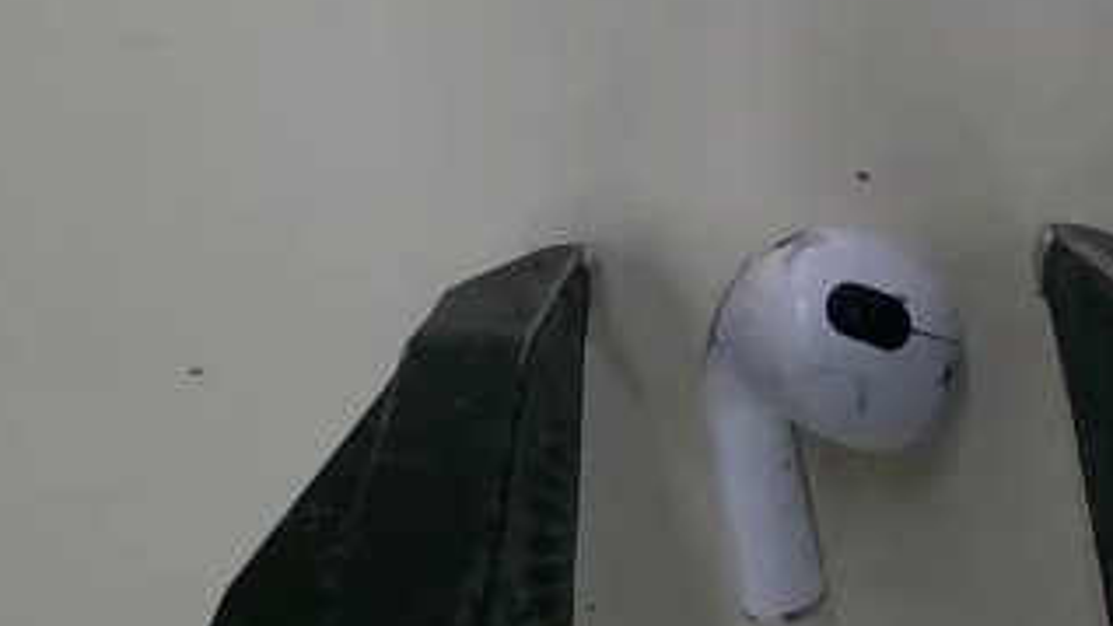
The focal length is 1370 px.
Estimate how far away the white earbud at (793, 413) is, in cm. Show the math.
Actual size: about 2.4 cm
Edges: (728, 516), (899, 247)
Size in pixels = sqrt((899 - 728)^2 + (516 - 247)^2) = 319 px
Depth = focal length * actual size / size in pixels = 1370 * 2.4 / 319 = 10.3 cm
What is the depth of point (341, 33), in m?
0.11
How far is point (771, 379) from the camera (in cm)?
10.0
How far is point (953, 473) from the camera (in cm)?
10.4
